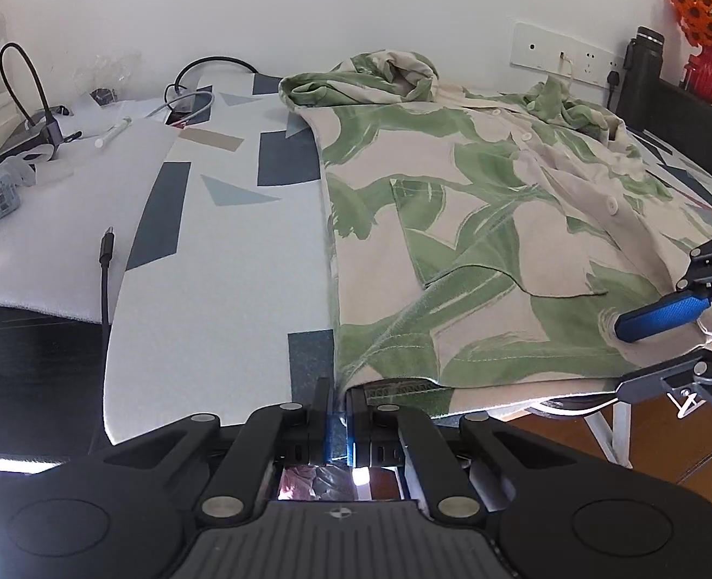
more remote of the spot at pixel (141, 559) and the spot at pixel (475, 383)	The spot at pixel (475, 383).
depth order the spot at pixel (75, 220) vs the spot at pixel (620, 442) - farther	The spot at pixel (620, 442).
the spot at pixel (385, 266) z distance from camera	24 centimeters.
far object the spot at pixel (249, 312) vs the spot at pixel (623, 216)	The spot at pixel (623, 216).
